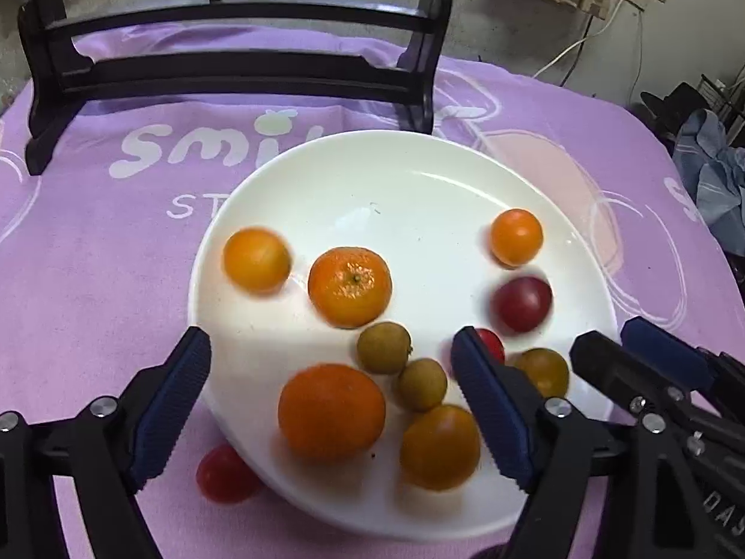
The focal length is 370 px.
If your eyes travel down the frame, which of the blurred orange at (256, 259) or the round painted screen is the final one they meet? the blurred orange
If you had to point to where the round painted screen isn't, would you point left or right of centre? right
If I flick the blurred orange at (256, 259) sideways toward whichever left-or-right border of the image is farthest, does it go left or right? right
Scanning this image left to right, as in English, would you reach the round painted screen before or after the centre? before
